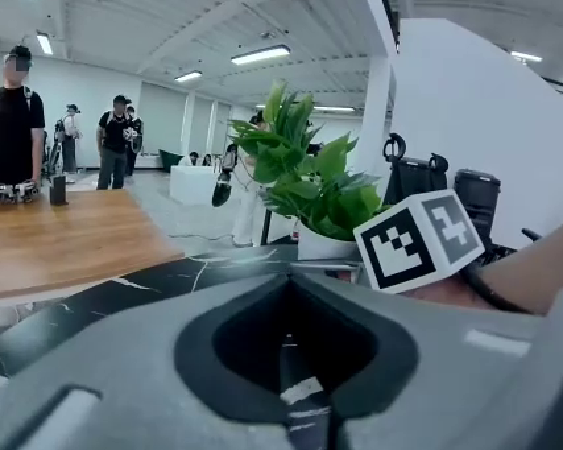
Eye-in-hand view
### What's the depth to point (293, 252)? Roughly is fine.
39 cm

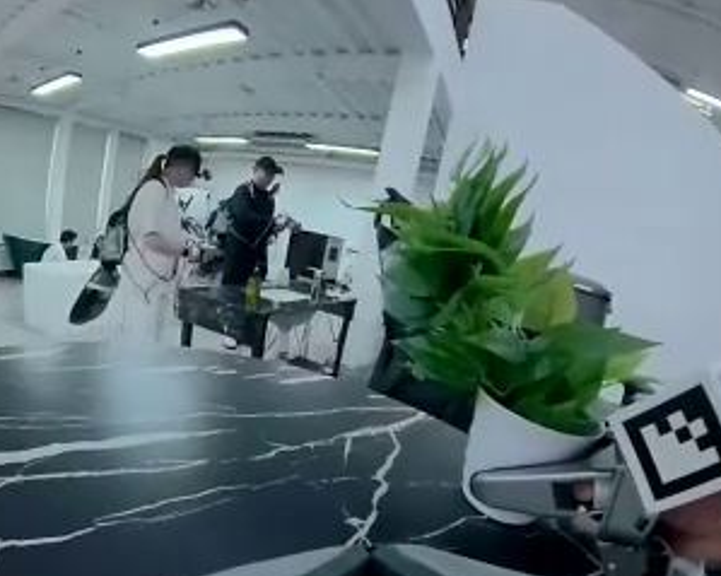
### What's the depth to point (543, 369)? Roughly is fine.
23 cm

